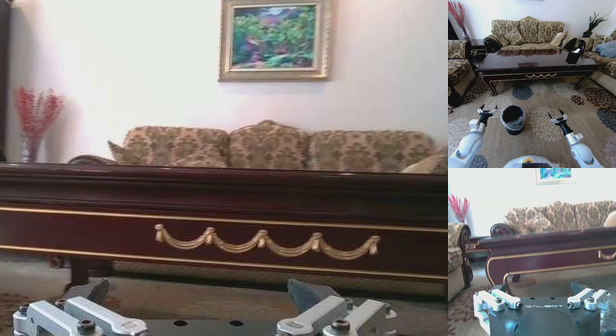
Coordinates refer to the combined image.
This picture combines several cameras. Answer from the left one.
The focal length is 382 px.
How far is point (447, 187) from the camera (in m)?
0.697
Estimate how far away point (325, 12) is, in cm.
274.8
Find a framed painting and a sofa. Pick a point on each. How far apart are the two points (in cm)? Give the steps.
Framed painting: at (274, 36), depth ≈ 281.8 cm
Sofa: at (283, 148), depth ≈ 252.5 cm
Difference in the image plane ≈ 87.2 cm
Depth difference = 281.8 − 252.5 = 29.3 cm
Total distance = √(difference in the image plane² + depth difference²) = √(87.2² + 29.3²) = 92.0 cm
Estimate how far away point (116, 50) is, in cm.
305.6
